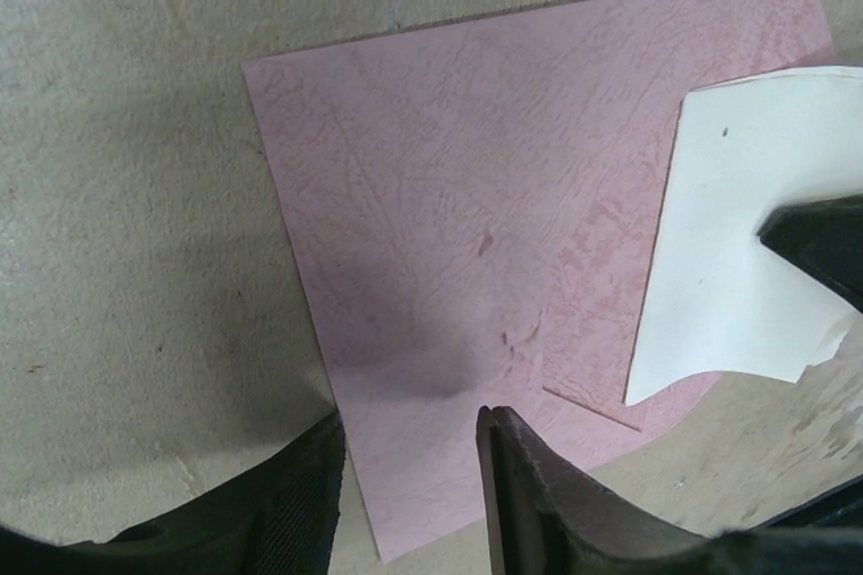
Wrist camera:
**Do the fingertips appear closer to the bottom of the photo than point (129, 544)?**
No.

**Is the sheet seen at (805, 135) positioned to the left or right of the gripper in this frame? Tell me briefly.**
Should be right.

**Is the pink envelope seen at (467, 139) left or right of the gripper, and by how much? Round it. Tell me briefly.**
Roughly 1 centimetre to the right for the pink envelope seen at (467, 139).

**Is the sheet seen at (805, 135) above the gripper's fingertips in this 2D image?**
Yes.

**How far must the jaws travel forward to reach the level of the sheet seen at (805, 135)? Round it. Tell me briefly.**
It's 6 centimetres.

